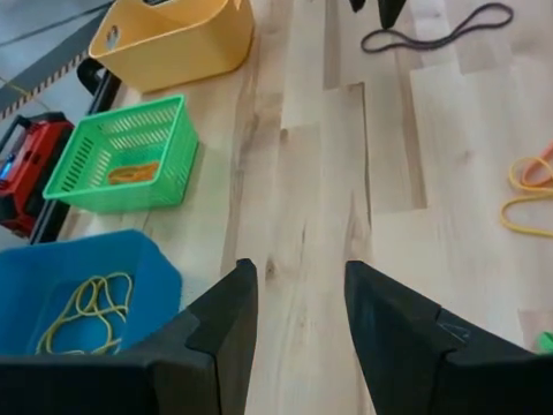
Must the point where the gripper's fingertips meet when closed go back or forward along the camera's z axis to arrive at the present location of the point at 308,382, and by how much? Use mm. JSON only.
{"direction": "forward", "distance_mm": 146}

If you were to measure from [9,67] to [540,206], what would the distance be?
390.9 cm

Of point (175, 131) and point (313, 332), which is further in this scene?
point (175, 131)

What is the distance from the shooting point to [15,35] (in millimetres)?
3395

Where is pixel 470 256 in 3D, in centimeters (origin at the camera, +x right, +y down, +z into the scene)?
(13.4, 3.4, 26.0)

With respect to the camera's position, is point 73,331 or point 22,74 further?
point 22,74

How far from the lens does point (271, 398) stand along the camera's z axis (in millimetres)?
259

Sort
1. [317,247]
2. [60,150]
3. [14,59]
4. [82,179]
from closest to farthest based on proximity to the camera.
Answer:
1. [317,247]
2. [82,179]
3. [60,150]
4. [14,59]

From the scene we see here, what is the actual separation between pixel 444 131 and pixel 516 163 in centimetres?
6.1

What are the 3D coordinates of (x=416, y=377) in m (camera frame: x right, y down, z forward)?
(0.024, 0.030, 0.065)

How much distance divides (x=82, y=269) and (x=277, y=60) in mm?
317

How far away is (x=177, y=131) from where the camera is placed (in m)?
0.370

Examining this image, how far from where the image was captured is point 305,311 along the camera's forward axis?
28.1 cm

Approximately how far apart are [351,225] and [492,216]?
0.330 ft

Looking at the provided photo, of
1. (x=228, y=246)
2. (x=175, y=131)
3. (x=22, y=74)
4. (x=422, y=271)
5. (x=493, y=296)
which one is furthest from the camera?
(x=22, y=74)

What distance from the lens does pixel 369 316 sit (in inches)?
3.37

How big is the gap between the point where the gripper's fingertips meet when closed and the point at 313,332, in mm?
178

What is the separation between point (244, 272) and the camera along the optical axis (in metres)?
0.096

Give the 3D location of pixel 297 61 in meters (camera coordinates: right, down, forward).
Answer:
(0.024, -0.169, 0.434)

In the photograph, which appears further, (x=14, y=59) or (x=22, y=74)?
(x=14, y=59)

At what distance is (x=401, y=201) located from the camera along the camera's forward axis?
30.0 centimetres

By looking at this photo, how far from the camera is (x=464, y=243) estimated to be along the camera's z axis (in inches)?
10.48

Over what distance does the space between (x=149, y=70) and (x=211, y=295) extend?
457 millimetres

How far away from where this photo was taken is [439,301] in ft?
0.830

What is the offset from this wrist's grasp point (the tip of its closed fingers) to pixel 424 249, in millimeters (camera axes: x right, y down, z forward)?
(100, 11, 165)

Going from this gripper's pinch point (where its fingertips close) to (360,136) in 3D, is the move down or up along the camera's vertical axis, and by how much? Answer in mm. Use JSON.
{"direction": "up", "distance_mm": 86}

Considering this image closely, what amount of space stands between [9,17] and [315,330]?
4813 mm
